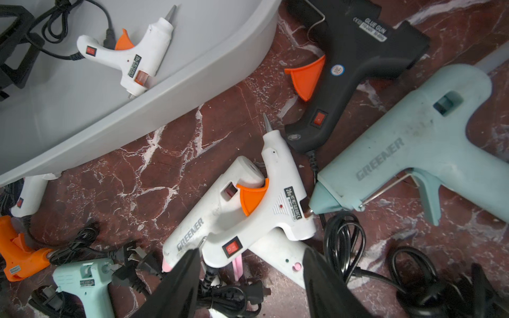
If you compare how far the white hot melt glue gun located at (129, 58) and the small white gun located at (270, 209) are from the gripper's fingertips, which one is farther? The white hot melt glue gun.
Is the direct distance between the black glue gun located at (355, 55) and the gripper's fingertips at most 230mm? Yep.
